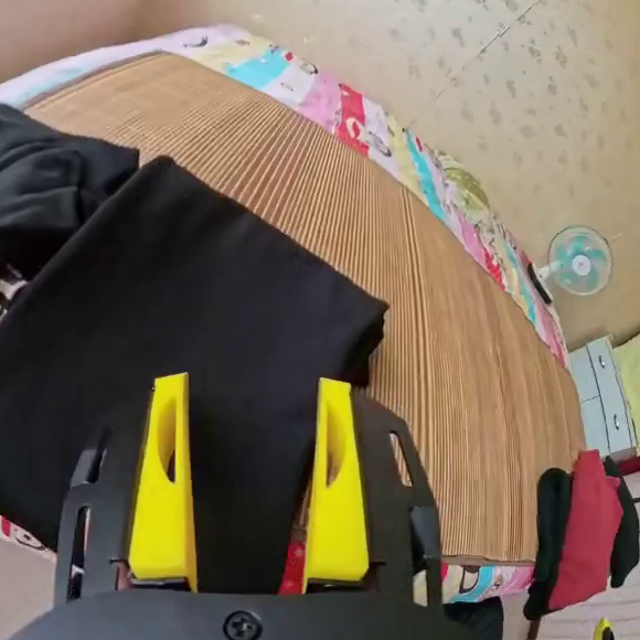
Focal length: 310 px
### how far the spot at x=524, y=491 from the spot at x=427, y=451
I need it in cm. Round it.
40 cm or so.

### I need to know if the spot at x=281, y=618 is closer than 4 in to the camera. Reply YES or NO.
YES

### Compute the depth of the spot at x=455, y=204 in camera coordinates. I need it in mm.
1129 mm or so.

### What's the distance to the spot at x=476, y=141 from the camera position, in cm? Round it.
127 cm from the camera.

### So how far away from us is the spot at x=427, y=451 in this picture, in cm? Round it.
It's roughly 37 cm from the lens.

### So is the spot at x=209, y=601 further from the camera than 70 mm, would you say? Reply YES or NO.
NO

